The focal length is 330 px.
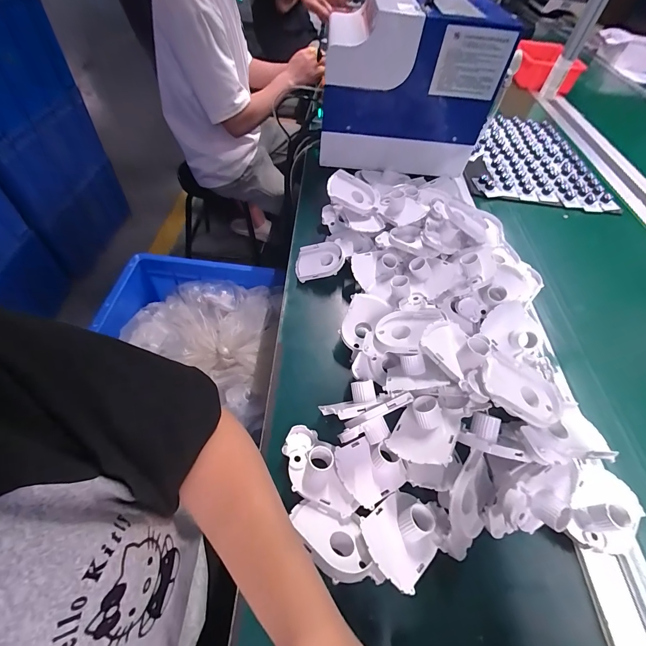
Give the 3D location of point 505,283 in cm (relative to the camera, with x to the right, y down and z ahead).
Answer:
(26.5, -5.7, 47.1)

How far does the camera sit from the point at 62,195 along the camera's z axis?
114.0cm

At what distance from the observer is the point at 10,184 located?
3.428 feet

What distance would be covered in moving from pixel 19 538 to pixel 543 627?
429 millimetres

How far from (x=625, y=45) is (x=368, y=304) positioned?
171.4 centimetres

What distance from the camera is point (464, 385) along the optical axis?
13.30 inches

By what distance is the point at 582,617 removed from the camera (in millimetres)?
316

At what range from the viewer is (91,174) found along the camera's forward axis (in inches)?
45.45

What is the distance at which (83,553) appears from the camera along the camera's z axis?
18.2cm

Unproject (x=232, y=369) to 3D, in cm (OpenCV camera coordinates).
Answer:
(-17.5, 9.1, 62.8)

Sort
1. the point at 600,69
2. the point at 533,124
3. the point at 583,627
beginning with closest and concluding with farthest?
the point at 583,627
the point at 533,124
the point at 600,69

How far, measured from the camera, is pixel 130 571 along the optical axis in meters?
0.209

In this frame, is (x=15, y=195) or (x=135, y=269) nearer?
(x=135, y=269)

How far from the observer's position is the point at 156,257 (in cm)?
72.4

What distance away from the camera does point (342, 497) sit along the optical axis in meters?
0.338

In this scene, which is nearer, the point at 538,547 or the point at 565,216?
the point at 538,547

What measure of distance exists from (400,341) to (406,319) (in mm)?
36

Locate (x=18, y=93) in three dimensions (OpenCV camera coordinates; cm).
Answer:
(-85.2, -64.1, 90.9)

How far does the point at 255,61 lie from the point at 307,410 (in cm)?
111.0

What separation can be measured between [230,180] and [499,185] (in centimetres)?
77.1

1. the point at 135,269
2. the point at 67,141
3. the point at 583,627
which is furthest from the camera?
the point at 67,141

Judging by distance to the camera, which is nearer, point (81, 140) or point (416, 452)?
point (416, 452)

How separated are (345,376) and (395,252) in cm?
22.9
